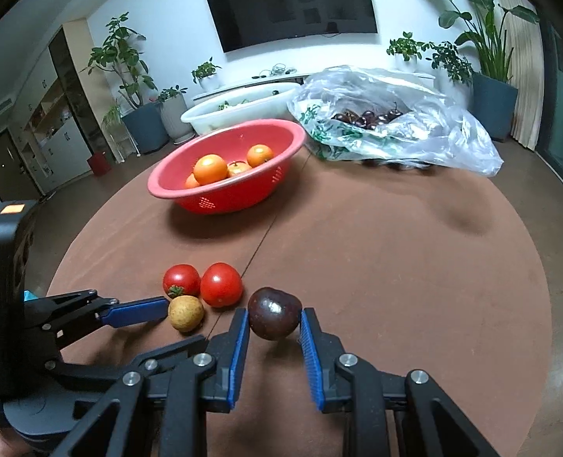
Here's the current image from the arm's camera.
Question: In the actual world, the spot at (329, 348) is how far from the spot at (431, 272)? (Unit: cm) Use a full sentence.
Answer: The estimated distance from the spot at (431, 272) to the spot at (329, 348) is 12.9 centimeters.

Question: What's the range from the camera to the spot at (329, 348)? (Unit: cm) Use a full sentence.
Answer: The photo places the spot at (329, 348) at a depth of 8.0 centimeters.

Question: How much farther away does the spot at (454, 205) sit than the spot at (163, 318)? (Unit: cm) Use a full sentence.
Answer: In this image, the spot at (454, 205) is behind the spot at (163, 318) by roughly 3.8 centimeters.

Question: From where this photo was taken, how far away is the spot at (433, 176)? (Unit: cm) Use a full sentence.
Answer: In camera coordinates, the spot at (433, 176) has a depth of 25.6 centimeters.

